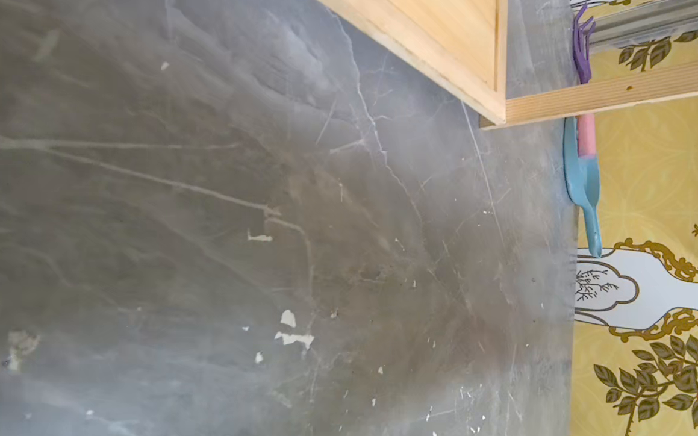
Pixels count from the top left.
Does the camera see the spot at (598, 124) from a shorter distance than the spot at (58, 70)?
[a] Yes [b] No
[b]
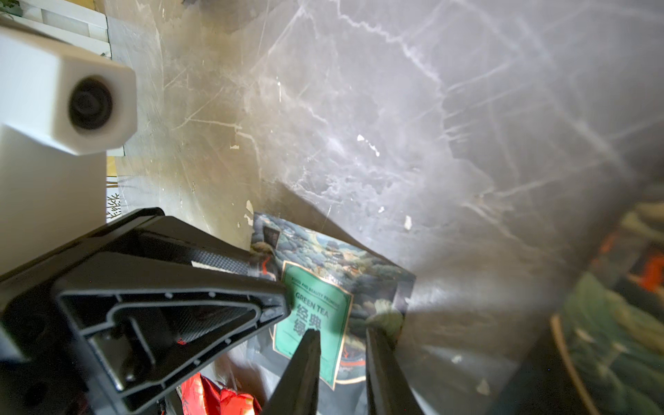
Does the camera see the spot at (213, 56) from a shorter distance than the spot at (402, 208)?
[a] Yes [b] No
[b]
